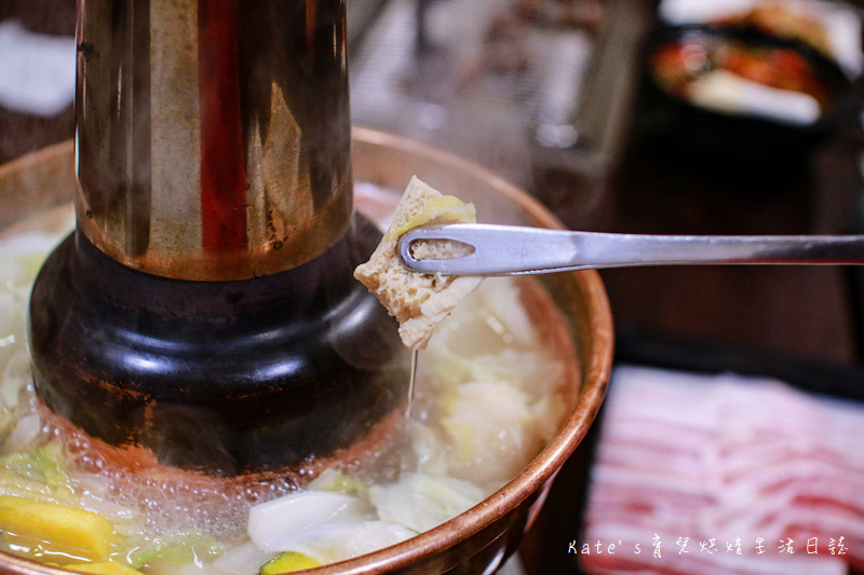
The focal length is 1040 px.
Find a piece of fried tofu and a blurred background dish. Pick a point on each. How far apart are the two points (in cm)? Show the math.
Piece of fried tofu: pixel (415, 286), depth ≈ 30.7 cm
Blurred background dish: pixel (741, 94), depth ≈ 66.6 cm
Offset in the image plane ≈ 23.8 cm
Depth offset = 66.6 − 30.7 = 35.9 cm
Distance = √(offset in the image plane² + depth offset²) = √(23.8² + 35.9²) = 43.1 cm
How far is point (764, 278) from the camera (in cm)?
61.3
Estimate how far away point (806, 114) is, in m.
0.649
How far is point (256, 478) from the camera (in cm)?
32.9
